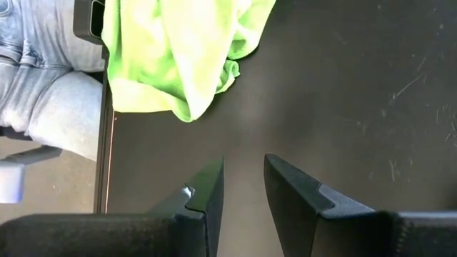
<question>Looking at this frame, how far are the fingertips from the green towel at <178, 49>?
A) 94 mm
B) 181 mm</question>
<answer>B</answer>
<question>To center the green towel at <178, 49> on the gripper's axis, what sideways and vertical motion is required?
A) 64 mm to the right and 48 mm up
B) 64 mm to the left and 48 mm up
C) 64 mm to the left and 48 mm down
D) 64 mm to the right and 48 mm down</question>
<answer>B</answer>
